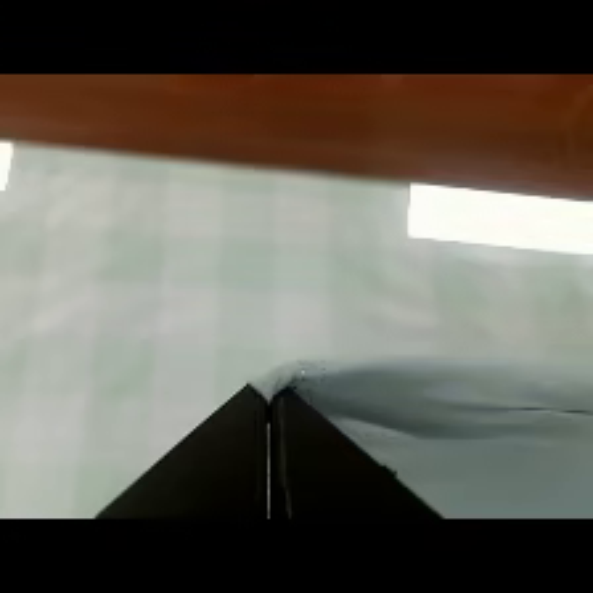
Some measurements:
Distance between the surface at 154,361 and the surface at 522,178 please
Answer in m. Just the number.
0.317
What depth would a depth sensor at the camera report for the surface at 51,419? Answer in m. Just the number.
0.381
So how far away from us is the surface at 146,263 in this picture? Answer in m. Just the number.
0.430
